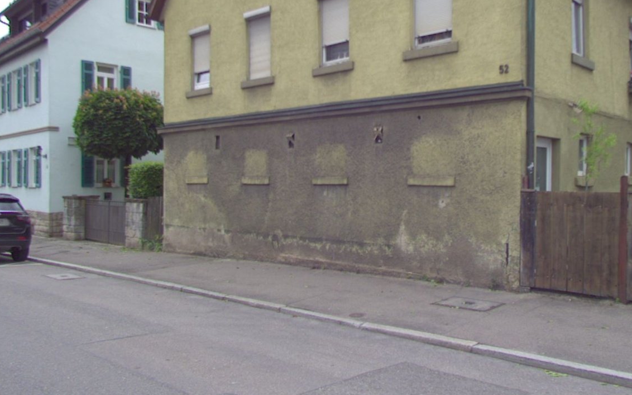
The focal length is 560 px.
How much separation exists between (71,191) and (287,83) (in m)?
12.4

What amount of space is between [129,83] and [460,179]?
1655cm

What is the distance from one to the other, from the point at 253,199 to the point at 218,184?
1.30 metres

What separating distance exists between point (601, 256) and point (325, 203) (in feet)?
16.3

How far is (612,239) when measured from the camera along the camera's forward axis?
697 cm

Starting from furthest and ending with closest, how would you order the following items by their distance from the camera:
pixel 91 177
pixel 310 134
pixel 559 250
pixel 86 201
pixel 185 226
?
pixel 91 177, pixel 86 201, pixel 185 226, pixel 310 134, pixel 559 250

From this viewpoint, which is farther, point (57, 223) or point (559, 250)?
point (57, 223)

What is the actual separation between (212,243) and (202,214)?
727 mm

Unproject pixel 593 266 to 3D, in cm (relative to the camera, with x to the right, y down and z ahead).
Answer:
(365, 89, 712)

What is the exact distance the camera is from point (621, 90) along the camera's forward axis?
1113 centimetres

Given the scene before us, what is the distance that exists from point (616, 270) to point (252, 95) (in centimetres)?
789

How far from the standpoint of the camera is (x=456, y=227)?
28.1 feet

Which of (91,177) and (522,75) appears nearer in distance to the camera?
(522,75)

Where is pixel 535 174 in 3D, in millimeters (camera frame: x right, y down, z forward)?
(3147, -319, 7802)

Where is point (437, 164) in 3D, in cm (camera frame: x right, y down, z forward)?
(195, -51, 877)

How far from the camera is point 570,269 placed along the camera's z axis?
7369mm

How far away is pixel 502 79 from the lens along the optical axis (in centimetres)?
800

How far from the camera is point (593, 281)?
7.10 metres

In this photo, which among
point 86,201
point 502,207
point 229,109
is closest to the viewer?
point 502,207

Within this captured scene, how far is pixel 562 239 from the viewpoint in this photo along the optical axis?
7413 mm

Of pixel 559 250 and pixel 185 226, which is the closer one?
pixel 559 250

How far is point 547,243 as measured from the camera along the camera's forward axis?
24.8ft

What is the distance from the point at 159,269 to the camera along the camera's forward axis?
11714mm
